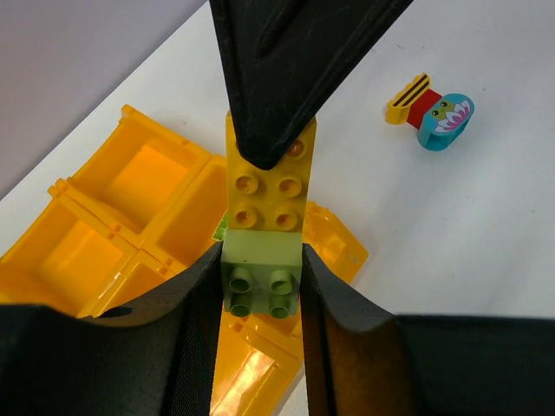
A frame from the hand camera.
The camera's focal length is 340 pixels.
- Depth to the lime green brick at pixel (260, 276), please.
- 129 mm
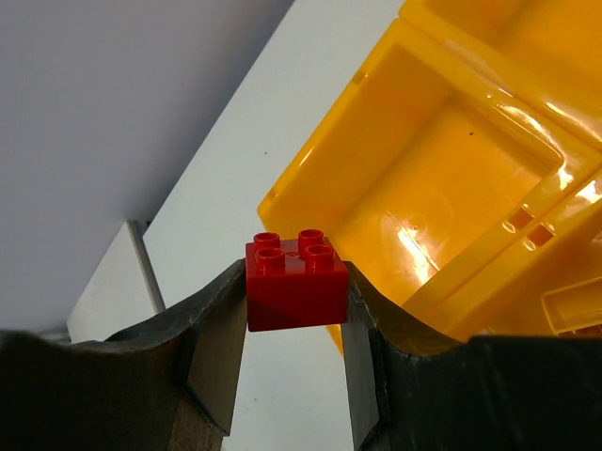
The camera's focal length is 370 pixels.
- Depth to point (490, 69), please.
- 156 mm
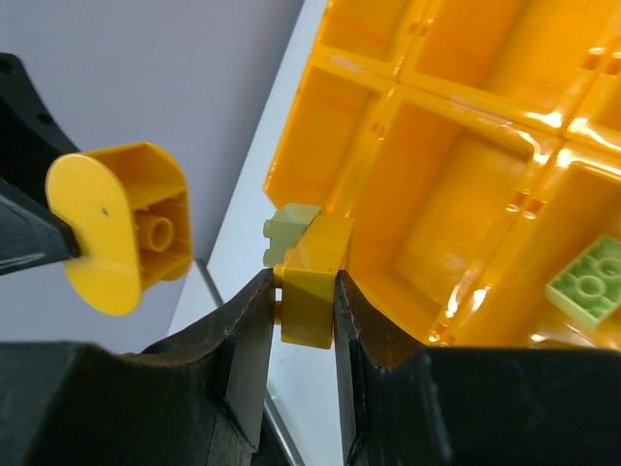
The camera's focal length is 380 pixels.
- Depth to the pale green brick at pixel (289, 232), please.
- 180 mm
